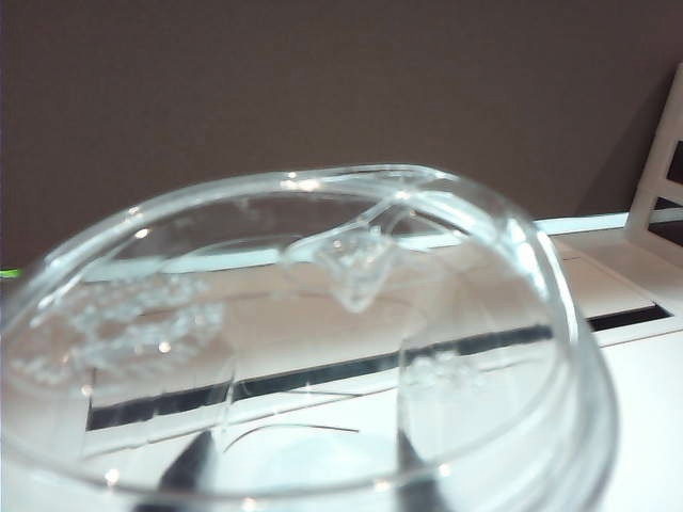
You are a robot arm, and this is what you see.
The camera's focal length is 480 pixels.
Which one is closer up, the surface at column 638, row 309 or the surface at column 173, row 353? surface at column 173, row 353
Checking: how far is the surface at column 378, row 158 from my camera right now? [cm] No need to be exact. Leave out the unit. 36
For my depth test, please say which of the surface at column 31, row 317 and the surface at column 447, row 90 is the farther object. surface at column 447, row 90
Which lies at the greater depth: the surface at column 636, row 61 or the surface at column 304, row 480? surface at column 636, row 61
